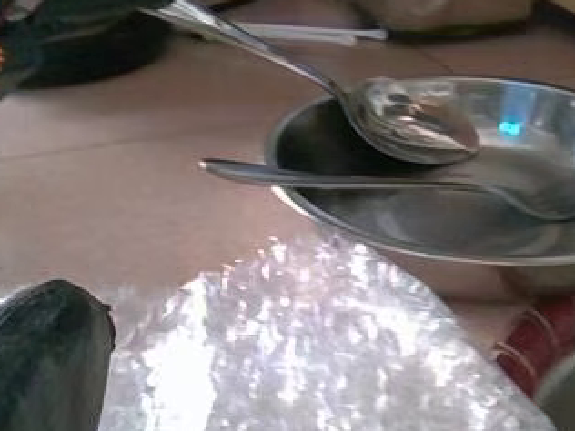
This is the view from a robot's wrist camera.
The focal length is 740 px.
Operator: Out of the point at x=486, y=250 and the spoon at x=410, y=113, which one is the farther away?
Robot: spoon at x=410, y=113
